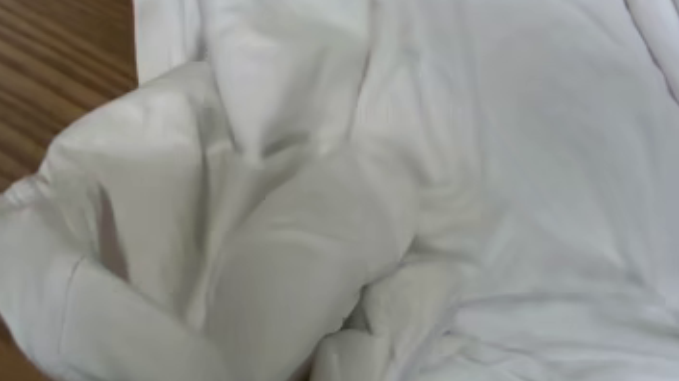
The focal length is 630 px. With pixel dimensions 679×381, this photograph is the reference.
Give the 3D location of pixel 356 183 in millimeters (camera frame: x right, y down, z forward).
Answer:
(6, -3, 250)

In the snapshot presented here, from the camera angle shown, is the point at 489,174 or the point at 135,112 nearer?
the point at 135,112

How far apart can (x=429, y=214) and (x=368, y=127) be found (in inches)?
1.74

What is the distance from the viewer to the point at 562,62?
0.982 feet

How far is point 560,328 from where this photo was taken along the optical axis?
29.3 centimetres

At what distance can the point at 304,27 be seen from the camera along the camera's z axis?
0.250 m

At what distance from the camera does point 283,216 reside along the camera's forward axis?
0.232 meters

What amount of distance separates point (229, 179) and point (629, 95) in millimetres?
194

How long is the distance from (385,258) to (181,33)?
11.7 cm

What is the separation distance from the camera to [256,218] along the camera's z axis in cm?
23.0

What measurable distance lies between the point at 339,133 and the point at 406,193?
0.036 m

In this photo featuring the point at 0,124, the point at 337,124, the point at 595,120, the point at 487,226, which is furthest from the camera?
the point at 595,120

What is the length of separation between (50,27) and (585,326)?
25.9cm

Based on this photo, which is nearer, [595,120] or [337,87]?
[337,87]

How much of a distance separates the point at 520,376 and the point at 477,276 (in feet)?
0.177

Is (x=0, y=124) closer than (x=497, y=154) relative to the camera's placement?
Yes

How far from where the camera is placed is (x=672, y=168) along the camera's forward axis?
0.319 m

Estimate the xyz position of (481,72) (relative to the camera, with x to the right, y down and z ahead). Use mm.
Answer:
(60, -51, 286)

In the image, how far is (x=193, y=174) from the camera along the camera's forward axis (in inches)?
8.81

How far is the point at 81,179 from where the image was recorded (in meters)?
0.211

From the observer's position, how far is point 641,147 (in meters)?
0.313

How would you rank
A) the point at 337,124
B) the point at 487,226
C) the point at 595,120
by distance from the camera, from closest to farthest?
the point at 337,124 < the point at 487,226 < the point at 595,120

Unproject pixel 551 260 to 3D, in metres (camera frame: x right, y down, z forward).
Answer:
(0.091, 0.031, 0.290)
